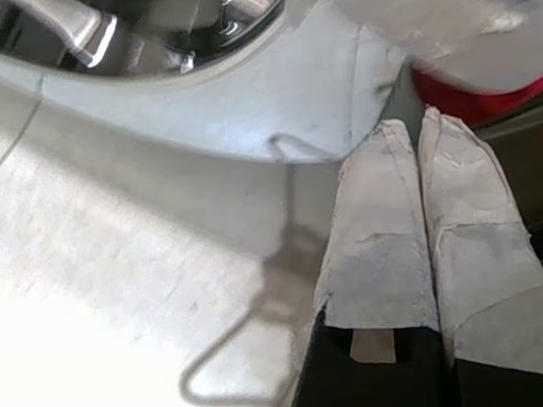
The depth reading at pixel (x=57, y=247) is 65.3cm.
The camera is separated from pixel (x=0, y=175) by 67.5cm.
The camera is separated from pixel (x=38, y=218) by 65.9cm.
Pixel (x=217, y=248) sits 67.2cm from the camera.
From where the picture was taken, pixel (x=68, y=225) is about 66.0cm away.
